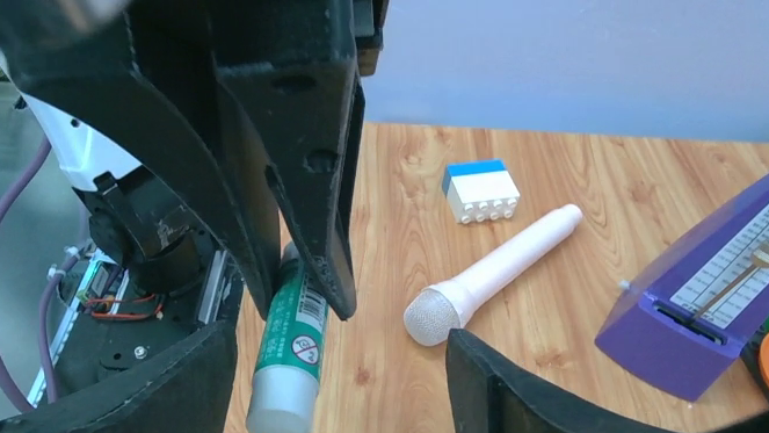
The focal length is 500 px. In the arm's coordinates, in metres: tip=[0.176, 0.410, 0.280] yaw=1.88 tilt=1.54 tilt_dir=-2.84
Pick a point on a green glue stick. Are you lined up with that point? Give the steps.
Green glue stick: pixel (290, 353)
Going straight down, the gripper lands at: (339, 336)
Gap right in the picture ≈ -0.013 m
Gap up in the picture ≈ -0.009 m
Picture right, in the arm's axes = (cos(yaw), sin(yaw)) = (cos(1.88), sin(1.88)) = (-0.304, 0.953)
Picture up, in the arm's axes = (-sin(yaw), cos(yaw)) = (-0.953, -0.304)
Move = gap right × picture right + gap up × picture up = -0.013 × (-0.304, 0.953) + (-0.009) × (-0.953, -0.304) = (0.013, -0.010) m
Goal = tip + move = (0.176, 0.410) + (0.013, -0.010) = (0.189, 0.400) m
Length of the move = √(0.013² + (-0.010)²) = 0.016 m
Lined up (within 0.02 m)? 0.016 < 0.02, so yes
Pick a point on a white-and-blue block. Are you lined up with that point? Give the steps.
White-and-blue block: pixel (478, 185)
Going straight down, the gripper lands at: (339, 336)
Gap right in the picture ≈ 0.144 m
Gap up in the picture ≈ 0.320 m
Picture right, in the arm's axes = (cos(yaw), sin(yaw)) = (cos(1.88), sin(1.88)) = (-0.304, 0.953)
Picture up, in the arm's axes = (-sin(yaw), cos(yaw)) = (-0.953, -0.304)
Move = gap right × picture right + gap up × picture up = 0.144 × (-0.304, 0.953) + 0.320 × (-0.953, -0.304) = (-0.349, 0.040) m
Goal = tip + move = (0.176, 0.410) + (-0.349, 0.040) = (-0.173, 0.450) m
Length of the move = √((-0.349)² + 0.040²) = 0.351 m
Lined up (within 0.02 m)? 0.351 ≥ 0.02, so no
